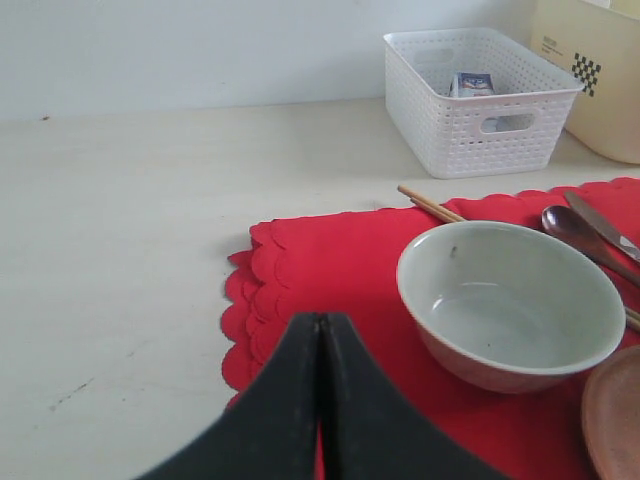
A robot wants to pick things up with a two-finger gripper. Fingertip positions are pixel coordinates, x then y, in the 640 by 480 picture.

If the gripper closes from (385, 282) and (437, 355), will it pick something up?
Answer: No

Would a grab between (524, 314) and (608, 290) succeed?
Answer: Yes

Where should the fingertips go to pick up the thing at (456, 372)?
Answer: [[360, 327], [455, 305]]

